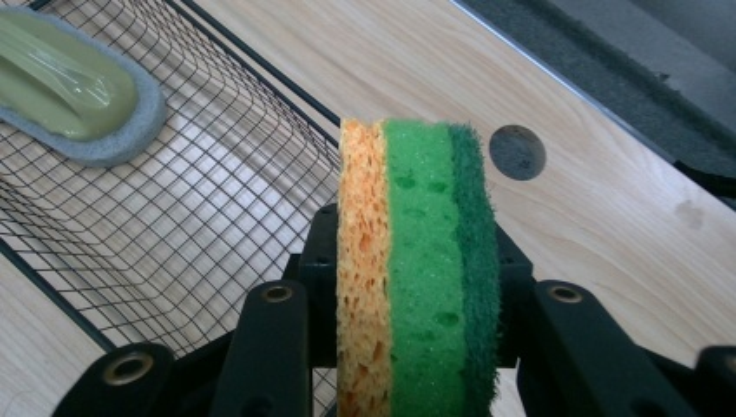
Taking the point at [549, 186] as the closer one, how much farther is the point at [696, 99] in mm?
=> Roughly 810 millimeters
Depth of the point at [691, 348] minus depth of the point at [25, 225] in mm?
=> Roughly 38 millimeters
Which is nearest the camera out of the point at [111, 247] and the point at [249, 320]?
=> The point at [249, 320]
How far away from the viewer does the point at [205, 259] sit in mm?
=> Roughly 255 millimeters
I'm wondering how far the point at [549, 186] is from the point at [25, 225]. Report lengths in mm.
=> Roughly 375 millimeters
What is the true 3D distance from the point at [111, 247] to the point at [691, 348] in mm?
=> Roughly 422 millimeters
